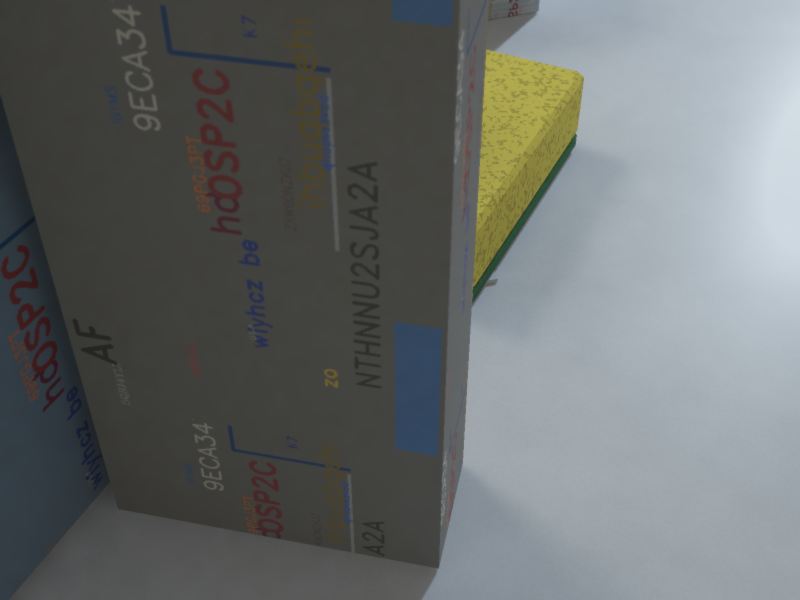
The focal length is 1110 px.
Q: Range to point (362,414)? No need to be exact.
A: roughly 26 cm
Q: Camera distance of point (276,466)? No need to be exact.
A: roughly 28 cm
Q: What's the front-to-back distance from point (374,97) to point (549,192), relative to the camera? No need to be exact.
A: roughly 22 cm
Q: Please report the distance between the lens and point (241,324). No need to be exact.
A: roughly 25 cm
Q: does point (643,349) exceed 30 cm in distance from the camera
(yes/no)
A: yes
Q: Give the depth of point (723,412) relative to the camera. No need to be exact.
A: roughly 34 cm
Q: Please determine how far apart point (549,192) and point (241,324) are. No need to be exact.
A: roughly 20 cm
